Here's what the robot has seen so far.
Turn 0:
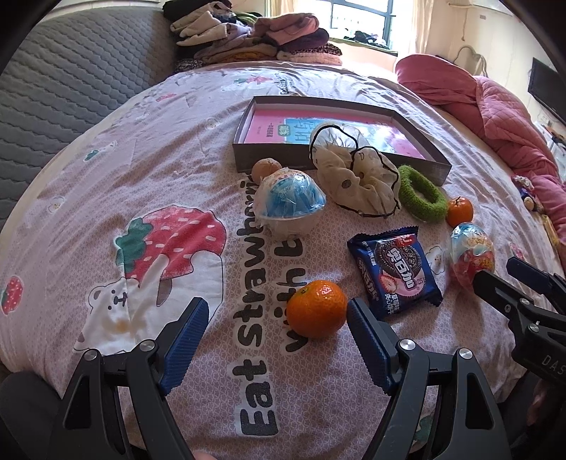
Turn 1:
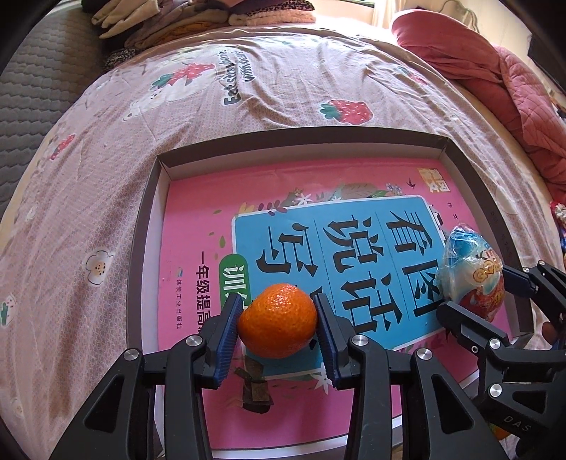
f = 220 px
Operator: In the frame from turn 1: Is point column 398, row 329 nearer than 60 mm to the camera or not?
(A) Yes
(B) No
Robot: B
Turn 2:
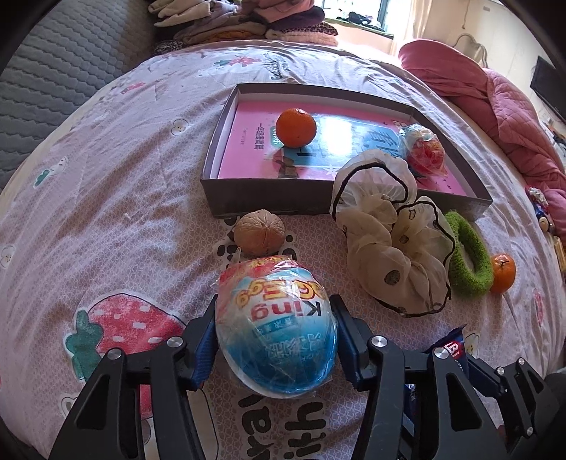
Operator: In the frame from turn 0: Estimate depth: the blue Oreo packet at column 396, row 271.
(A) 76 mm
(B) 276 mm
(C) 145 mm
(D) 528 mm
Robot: C
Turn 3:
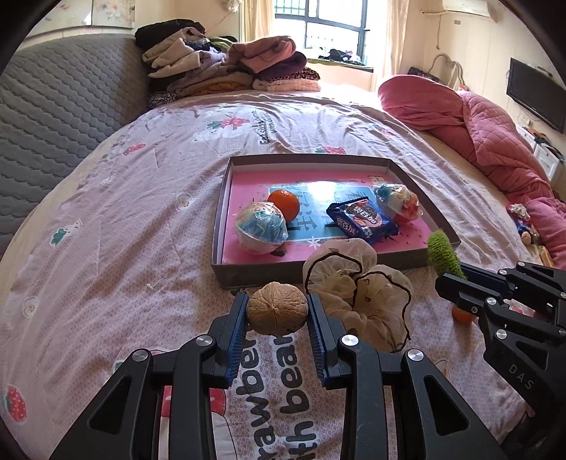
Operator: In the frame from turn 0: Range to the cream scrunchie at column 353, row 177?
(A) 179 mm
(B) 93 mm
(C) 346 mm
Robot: A
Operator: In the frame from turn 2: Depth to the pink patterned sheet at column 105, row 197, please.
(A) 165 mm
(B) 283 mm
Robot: A
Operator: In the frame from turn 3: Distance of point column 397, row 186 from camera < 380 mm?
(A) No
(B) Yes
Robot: B
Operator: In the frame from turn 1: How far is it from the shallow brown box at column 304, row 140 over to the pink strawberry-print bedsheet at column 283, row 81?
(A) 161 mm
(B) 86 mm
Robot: A
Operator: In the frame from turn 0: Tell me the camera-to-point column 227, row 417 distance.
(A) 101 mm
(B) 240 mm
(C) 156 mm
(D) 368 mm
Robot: A
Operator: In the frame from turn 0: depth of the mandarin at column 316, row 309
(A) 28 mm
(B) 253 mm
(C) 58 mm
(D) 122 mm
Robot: D
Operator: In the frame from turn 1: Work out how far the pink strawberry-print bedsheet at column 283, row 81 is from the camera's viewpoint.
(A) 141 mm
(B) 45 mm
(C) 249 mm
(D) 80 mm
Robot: C
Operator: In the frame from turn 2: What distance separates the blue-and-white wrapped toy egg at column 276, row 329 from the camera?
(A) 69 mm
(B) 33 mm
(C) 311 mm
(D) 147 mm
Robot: A
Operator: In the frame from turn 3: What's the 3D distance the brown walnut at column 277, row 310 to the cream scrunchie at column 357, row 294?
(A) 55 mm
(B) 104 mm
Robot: B
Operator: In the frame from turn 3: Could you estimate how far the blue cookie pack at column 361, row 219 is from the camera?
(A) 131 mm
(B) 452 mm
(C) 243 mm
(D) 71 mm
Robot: C
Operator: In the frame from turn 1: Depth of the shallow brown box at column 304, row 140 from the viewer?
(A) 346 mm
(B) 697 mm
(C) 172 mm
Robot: C
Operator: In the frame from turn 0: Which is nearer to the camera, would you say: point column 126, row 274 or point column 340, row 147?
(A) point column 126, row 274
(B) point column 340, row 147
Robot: A
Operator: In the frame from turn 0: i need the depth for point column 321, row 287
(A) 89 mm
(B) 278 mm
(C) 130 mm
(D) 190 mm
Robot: C
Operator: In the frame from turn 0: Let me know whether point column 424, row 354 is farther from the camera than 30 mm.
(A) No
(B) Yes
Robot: B
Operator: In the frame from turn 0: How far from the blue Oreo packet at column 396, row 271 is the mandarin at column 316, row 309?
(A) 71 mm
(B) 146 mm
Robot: A
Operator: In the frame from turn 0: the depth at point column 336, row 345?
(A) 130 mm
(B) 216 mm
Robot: A
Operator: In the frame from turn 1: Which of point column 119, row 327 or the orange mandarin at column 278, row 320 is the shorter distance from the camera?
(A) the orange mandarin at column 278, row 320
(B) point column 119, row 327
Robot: A
